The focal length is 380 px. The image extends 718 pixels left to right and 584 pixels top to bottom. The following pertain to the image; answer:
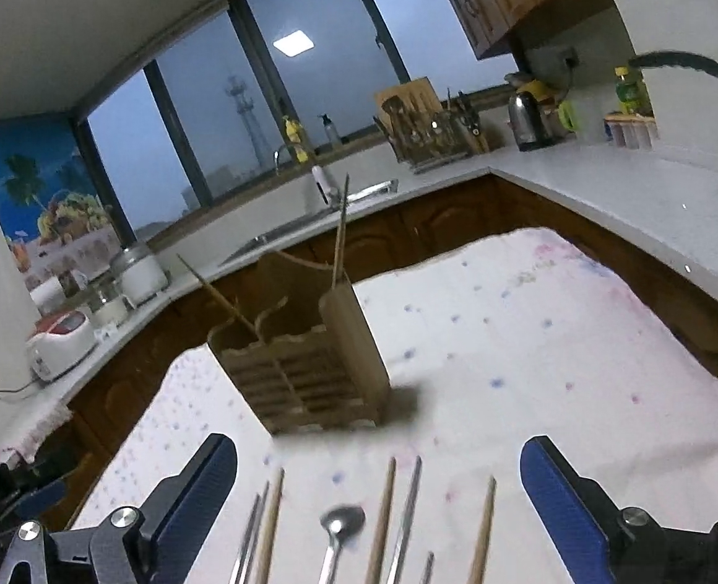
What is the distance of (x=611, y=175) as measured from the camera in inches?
24.44

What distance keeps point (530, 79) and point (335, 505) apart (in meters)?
2.126

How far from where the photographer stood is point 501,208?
4.358 ft

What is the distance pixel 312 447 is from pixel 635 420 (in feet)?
0.984

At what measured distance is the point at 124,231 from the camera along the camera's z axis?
215.0 cm

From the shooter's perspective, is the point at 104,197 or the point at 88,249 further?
the point at 104,197

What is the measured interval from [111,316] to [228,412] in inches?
53.29

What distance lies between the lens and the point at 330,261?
1449 millimetres

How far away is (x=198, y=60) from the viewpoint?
1818mm

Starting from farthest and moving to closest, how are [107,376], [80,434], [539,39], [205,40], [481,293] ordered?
[205,40]
[539,39]
[107,376]
[80,434]
[481,293]

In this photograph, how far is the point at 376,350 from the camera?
15.31 inches

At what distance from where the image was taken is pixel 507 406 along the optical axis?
0.995 ft

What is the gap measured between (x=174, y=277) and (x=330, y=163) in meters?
1.115

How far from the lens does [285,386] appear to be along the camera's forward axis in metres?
0.363

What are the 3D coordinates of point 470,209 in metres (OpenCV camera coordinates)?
(0.403, -0.308, 1.339)

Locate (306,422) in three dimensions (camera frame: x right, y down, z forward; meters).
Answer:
(-0.056, 0.136, 0.381)

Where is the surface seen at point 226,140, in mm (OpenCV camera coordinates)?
(-766, -889, 1995)

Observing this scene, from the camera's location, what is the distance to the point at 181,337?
5.077ft

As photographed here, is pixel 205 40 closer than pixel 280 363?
No

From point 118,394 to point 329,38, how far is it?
199.2cm

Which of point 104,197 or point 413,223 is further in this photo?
point 104,197

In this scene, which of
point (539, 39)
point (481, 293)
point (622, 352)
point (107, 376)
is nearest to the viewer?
point (622, 352)

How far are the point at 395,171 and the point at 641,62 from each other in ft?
5.051
